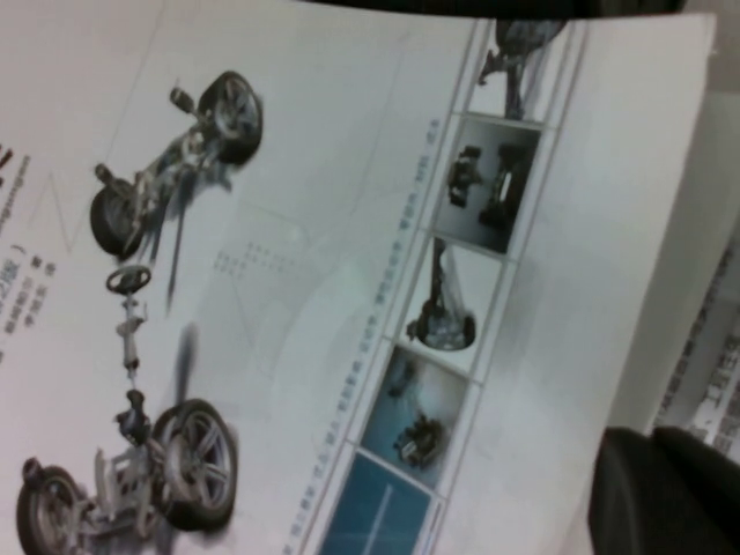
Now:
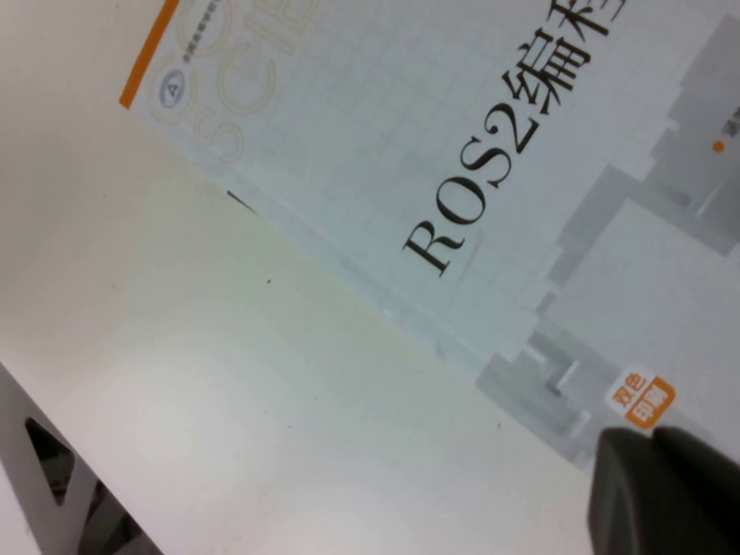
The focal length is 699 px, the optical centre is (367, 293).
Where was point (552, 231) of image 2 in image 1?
out of view
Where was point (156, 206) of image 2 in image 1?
out of view
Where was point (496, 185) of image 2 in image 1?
out of view
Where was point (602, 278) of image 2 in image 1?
out of view
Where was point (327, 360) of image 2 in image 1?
out of view
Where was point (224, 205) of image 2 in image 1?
out of view
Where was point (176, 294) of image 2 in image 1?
out of view
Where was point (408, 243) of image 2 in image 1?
out of view
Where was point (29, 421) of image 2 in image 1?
out of view
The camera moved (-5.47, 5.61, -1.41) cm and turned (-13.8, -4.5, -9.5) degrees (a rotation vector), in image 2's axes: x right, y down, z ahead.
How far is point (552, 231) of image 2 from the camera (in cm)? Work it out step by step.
In image 1: out of view, so can't triangulate
Depth ≈ 20.2 cm
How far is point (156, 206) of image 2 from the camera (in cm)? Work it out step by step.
In image 1: out of view, so can't triangulate
Depth ≈ 30.7 cm
